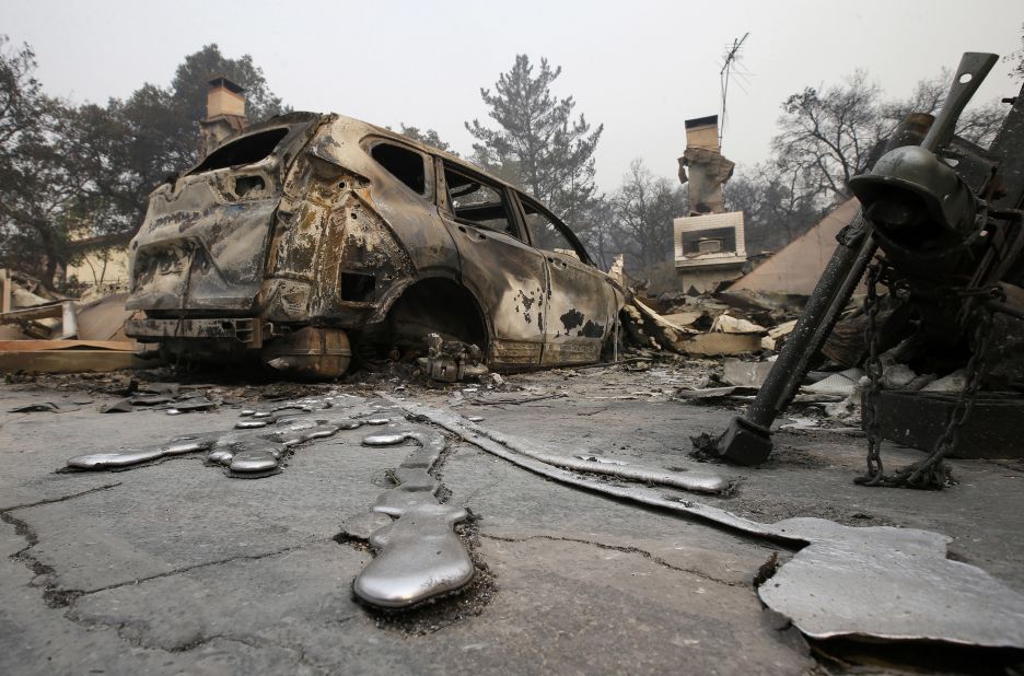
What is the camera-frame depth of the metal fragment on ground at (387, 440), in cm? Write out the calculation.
Edges: (362, 441), (406, 439)
Actual size parallel to the image plane ≈ 17.5 cm
Size in pixels = √((406 - 362)² + (441 - 439)²) = 44 px
Focal length ≈ 490 px
Distance = focal length · actual size / size in pixels = 490 · 17.5 / 44 = 194.9 cm
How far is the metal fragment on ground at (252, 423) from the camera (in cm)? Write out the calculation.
Edges: (235, 422), (275, 421)
Actual size parallel to the image plane ≈ 17.5 cm
Size in pixels = √((275 - 235)² + (422 - 421)²) = 40 px
Distance = focal length · actual size / size in pixels = 490 · 17.5 / 40 = 214.4 cm
